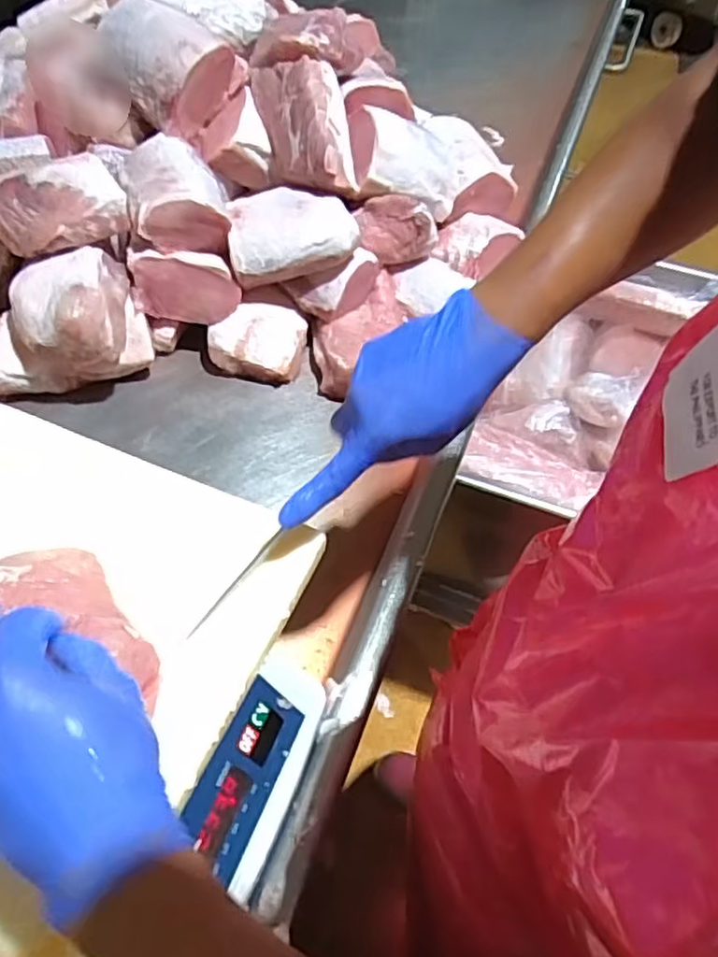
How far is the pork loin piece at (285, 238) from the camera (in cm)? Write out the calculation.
Opposite edges: (227, 238), (359, 238)
Physical size ≈ 16.0 cm
Size in the image = 359 - 227 = 132 px
Focal length ≈ 660 px
Depth = focal length · physical size / size in the image = 660 · 16.0 / 132 = 80.0 cm
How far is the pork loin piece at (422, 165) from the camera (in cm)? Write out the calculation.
Opposite edges: (353, 162), (516, 184)
Physical size ≈ 22.2 cm
Size in the image = √((516 - 353)² + (184 - 162)²) = 164 px
Depth = focal length · physical size / size in the image = 660 · 22.2 / 164 = 89.3 cm
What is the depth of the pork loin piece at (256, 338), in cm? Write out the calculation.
Opposite edges: (206, 341), (307, 341)
Physical size ≈ 12.6 cm
Size in the image = 307 - 206 = 101 px
Depth = focal length · physical size / size in the image = 660 · 12.6 / 101 = 82.3 cm
